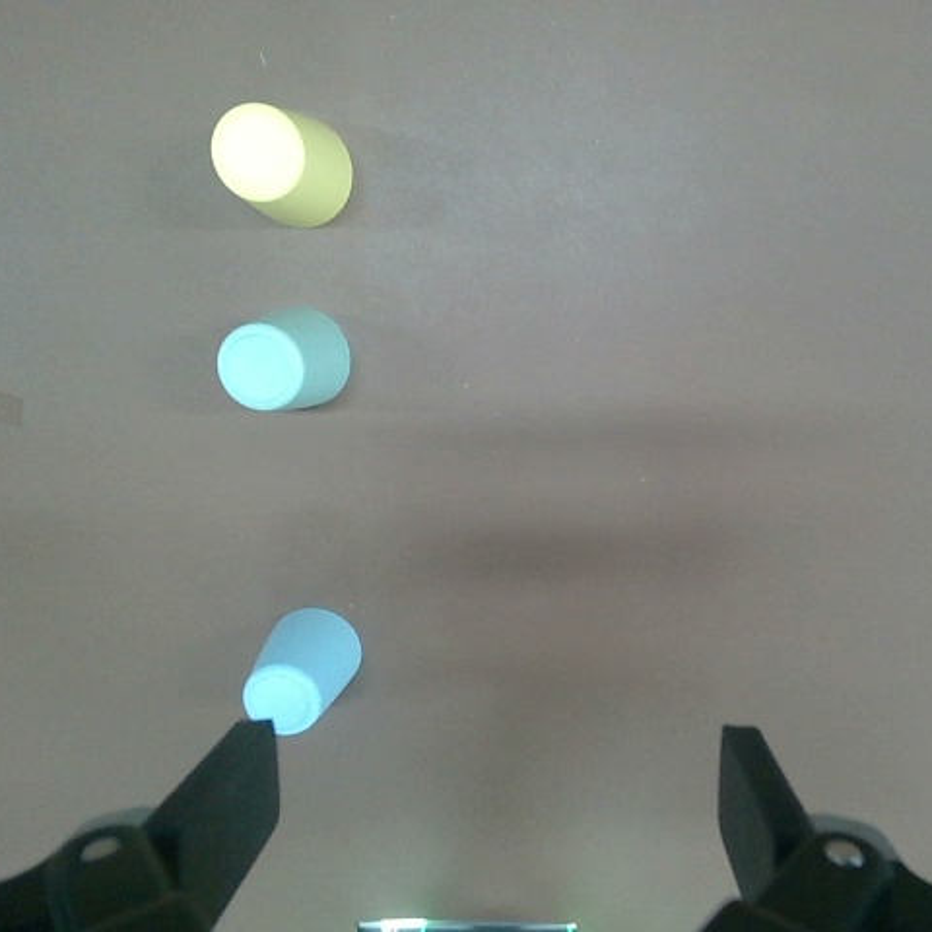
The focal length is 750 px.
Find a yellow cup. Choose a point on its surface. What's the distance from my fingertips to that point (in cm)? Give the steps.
Where the fingertips would meet: at (506, 742), depth ~ 16.4 cm
Yellow cup: at (282, 160), depth ~ 45.5 cm
Forward = object depth - fingertip depth = 45.5 - 16.4 = 29.1 cm
Right of the fingertips ~ -15.6 cm
Down from the fingertips ~ -24.8 cm
Straight-line distance = sqrt(forward**2 + right**2 + down**2) = sqrt(29.1**2 + (-15.6)**2 + (-24.8)**2) = 41.3 cm
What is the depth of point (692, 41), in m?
0.519
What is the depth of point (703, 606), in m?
0.616
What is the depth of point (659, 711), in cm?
63.7
